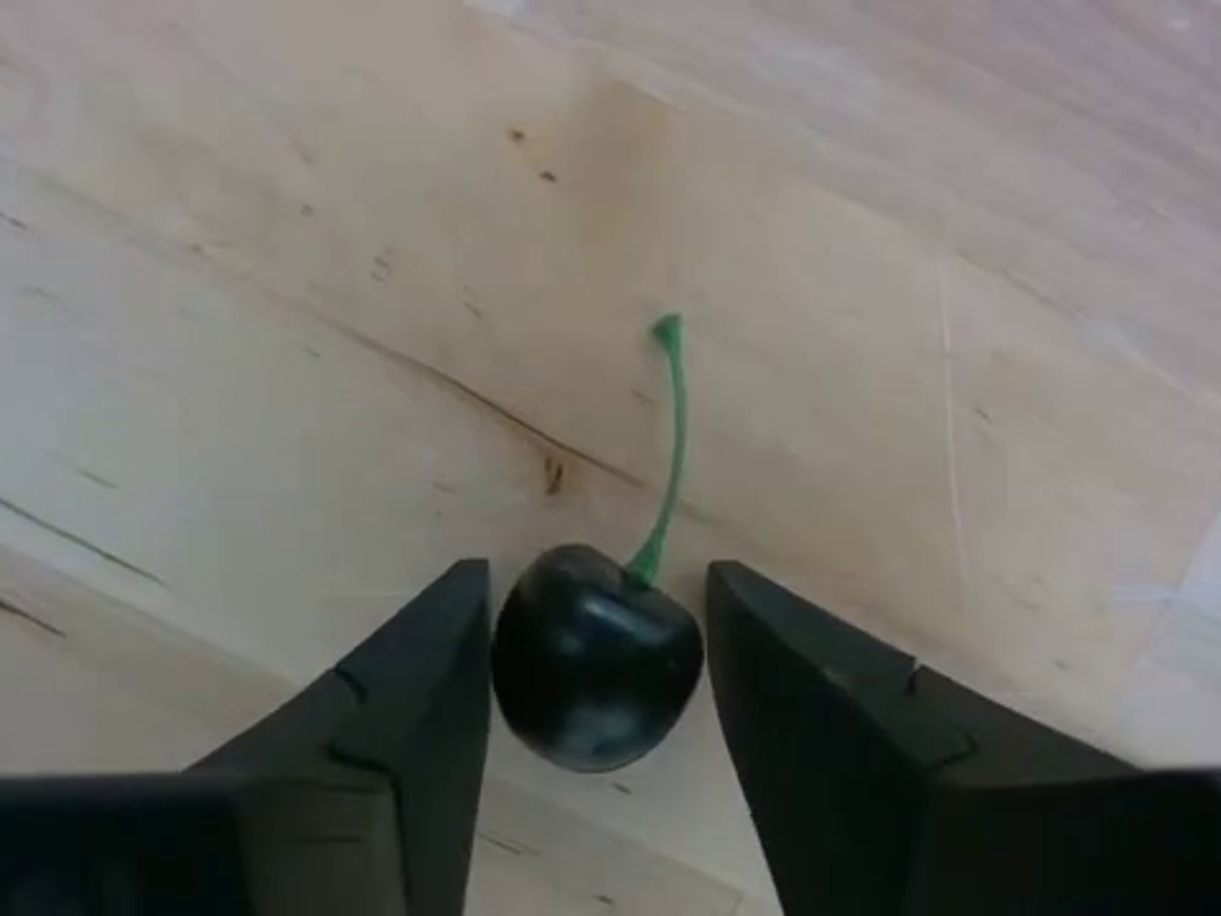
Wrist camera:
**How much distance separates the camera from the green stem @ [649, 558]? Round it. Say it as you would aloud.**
Eleven centimetres

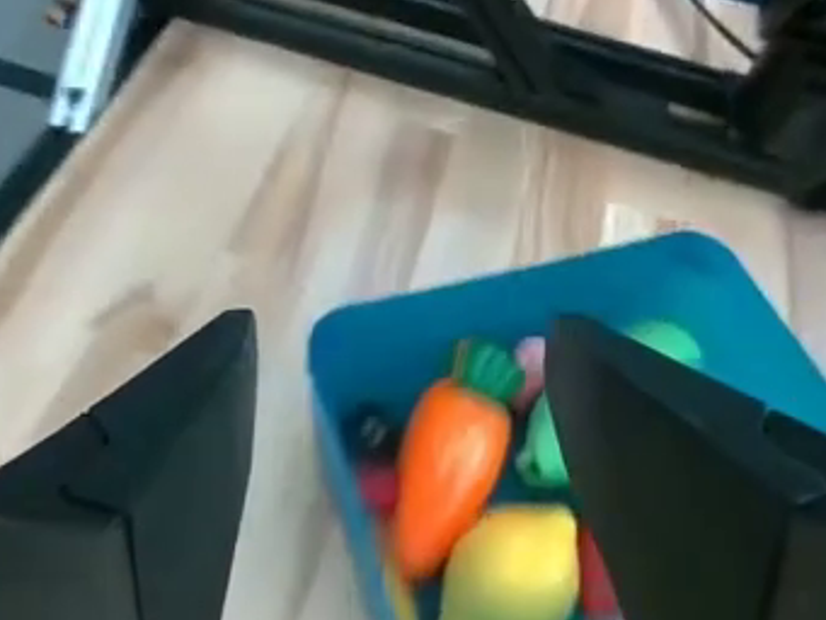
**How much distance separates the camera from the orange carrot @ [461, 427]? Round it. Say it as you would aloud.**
Twenty-nine centimetres

